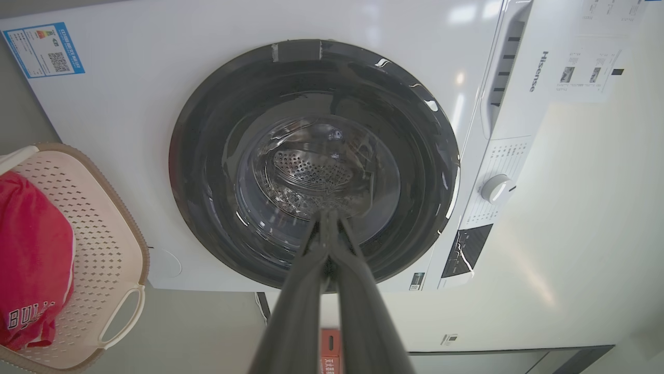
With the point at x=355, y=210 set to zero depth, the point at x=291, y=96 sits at -140 mm.
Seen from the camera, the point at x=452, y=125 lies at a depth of 392 mm.
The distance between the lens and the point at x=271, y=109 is 392 mm.
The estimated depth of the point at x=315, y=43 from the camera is 326 mm.
